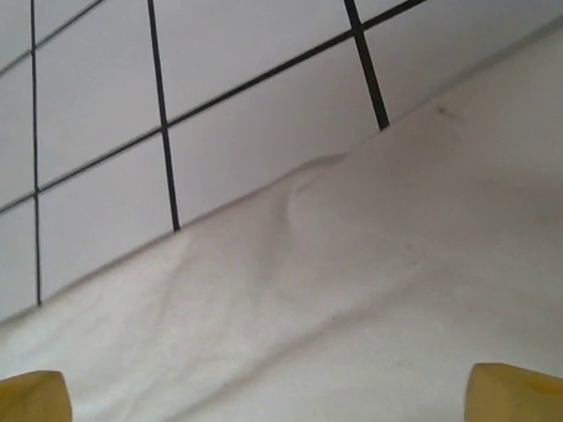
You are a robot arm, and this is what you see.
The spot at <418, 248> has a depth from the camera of 16 cm.
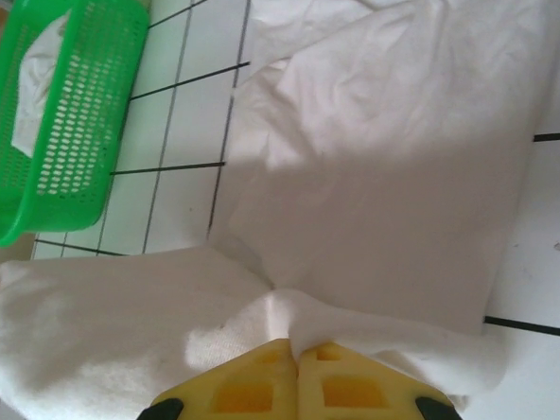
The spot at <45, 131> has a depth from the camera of 39 cm.
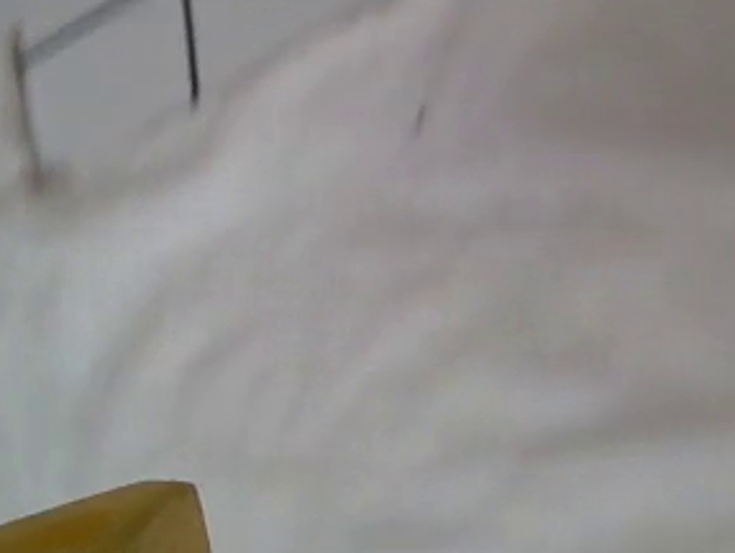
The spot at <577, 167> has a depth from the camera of 25 cm.
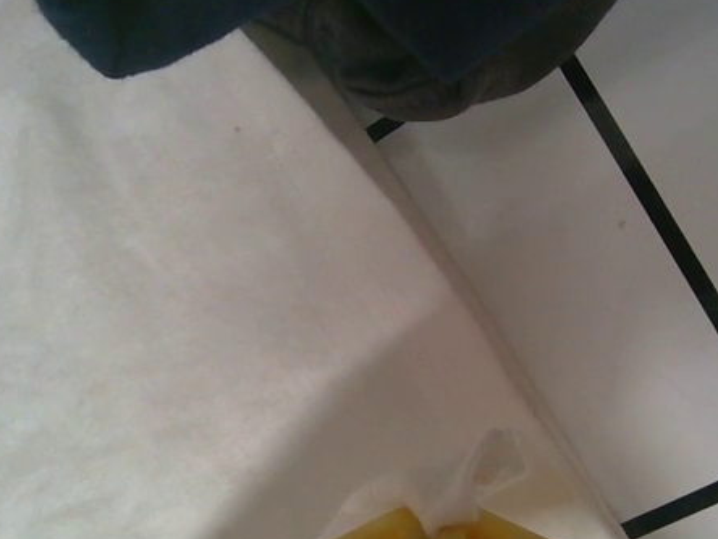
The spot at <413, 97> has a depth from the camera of 12 cm.
